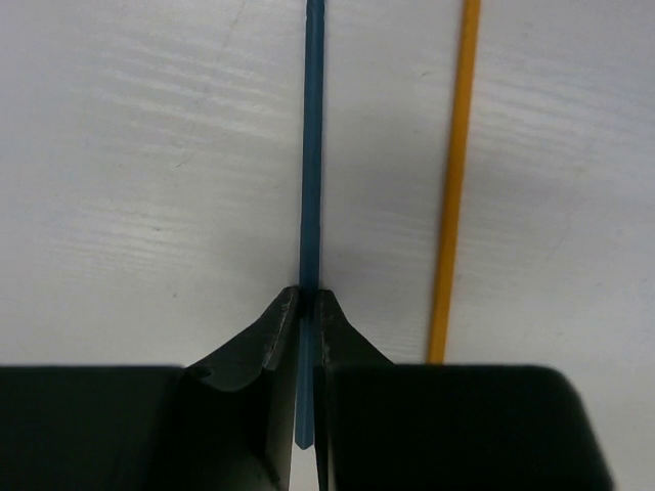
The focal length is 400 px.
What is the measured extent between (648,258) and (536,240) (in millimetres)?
44

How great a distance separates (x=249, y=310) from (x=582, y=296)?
128 millimetres

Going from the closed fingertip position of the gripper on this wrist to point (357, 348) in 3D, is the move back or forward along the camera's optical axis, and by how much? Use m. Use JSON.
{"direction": "back", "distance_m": 0.060}

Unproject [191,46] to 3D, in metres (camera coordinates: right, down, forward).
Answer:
(-0.038, -0.060, 0.116)

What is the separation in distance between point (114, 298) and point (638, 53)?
191mm

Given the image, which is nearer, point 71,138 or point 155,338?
point 71,138

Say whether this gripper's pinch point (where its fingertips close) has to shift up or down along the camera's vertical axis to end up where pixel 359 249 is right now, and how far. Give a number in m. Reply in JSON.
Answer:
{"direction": "up", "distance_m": 0.018}

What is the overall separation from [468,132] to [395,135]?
0.02 meters

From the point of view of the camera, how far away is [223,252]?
0.467 feet

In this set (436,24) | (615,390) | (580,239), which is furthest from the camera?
(615,390)

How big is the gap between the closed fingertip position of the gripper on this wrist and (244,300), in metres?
0.02

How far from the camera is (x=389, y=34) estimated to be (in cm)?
11.5

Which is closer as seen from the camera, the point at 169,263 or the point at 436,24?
the point at 436,24

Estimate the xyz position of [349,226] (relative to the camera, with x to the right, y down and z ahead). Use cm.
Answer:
(0.9, -0.9, 13.9)

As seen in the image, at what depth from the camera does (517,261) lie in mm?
146

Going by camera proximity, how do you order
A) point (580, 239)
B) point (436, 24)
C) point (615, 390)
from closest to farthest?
point (436, 24) < point (580, 239) < point (615, 390)

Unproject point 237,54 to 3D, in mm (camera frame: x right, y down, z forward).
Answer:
(-25, -58, 117)

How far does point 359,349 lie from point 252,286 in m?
0.07

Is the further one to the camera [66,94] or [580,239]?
[580,239]

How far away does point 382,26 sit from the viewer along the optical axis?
0.11 metres

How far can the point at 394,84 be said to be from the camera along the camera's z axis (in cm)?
12.1

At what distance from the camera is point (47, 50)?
0.12 meters

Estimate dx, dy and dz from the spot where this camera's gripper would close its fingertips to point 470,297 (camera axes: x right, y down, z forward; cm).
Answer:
(6.1, 0.0, 0.2)

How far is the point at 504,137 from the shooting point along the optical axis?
128 millimetres

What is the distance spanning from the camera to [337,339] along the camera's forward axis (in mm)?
95

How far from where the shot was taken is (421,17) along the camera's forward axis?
4.47 inches

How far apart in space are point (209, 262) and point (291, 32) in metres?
0.08
